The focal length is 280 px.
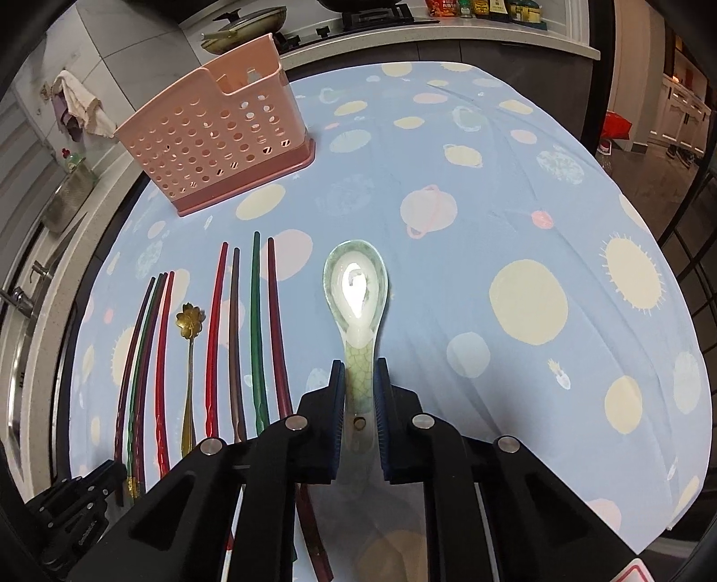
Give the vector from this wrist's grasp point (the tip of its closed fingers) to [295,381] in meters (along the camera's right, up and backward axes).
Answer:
(-0.038, -0.009, -0.022)

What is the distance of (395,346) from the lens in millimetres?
148

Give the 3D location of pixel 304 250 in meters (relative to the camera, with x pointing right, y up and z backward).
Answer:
(-0.040, 0.036, -0.196)

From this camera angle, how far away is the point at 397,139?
243 millimetres

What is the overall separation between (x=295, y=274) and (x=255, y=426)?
0.10 meters

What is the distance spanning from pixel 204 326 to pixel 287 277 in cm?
7.7

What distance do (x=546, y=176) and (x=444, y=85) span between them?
247 mm

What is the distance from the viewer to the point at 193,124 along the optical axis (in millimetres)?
182

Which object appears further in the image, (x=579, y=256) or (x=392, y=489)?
(x=579, y=256)

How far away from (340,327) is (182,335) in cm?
13.3

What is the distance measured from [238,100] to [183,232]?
157mm

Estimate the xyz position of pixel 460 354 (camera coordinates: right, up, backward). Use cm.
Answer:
(5.3, -2.8, -13.8)

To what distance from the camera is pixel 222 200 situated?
0.26 m

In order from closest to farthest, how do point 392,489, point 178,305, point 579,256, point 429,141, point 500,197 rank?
point 392,489 → point 579,256 → point 500,197 → point 178,305 → point 429,141

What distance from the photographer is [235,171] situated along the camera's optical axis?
24.2 centimetres

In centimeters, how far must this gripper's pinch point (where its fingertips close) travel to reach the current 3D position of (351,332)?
3.0

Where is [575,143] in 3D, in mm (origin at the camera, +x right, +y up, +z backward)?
(237, 174, -199)

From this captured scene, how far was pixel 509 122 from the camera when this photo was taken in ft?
0.76

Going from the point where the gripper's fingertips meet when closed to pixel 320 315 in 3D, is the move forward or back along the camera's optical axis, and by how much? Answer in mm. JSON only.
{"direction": "forward", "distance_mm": 39}

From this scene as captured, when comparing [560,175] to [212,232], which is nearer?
[560,175]

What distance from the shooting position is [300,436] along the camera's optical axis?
0.07 meters

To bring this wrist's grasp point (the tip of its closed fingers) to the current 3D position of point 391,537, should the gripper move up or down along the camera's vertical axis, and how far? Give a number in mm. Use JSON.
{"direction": "down", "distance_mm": 80}

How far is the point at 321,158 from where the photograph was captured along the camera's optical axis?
10.03 inches

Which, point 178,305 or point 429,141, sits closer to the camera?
point 178,305

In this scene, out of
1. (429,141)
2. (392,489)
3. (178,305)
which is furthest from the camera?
(429,141)

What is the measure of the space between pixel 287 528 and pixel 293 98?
1.000ft

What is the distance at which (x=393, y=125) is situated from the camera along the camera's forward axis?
0.852 ft
